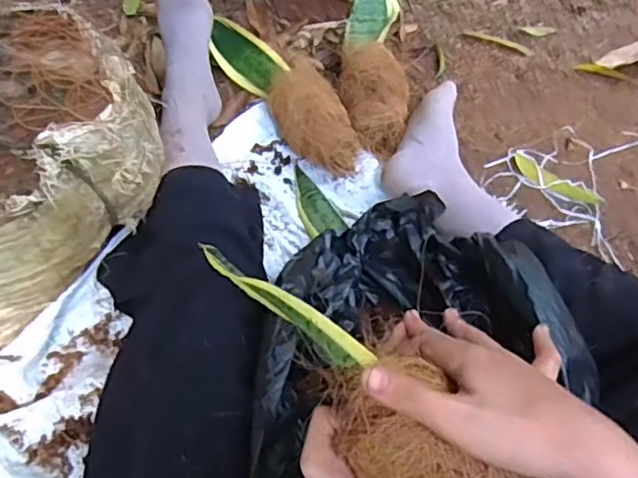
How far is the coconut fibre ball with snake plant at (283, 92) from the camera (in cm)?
88.7
